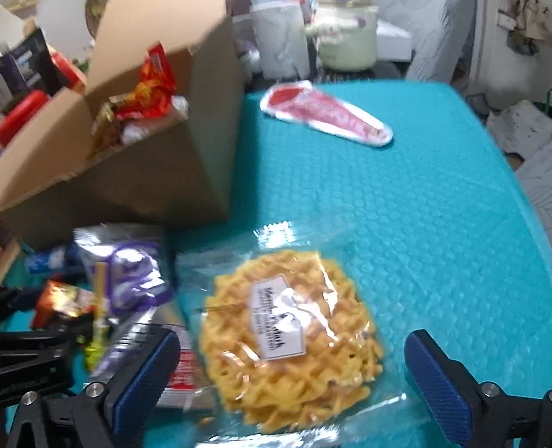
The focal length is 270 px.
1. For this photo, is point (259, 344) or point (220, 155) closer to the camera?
Point (259, 344).
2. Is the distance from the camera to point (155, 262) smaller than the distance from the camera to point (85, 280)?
Yes.
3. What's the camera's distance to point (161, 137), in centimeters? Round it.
~14 centimetres.
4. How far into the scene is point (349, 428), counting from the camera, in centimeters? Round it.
~10 centimetres.
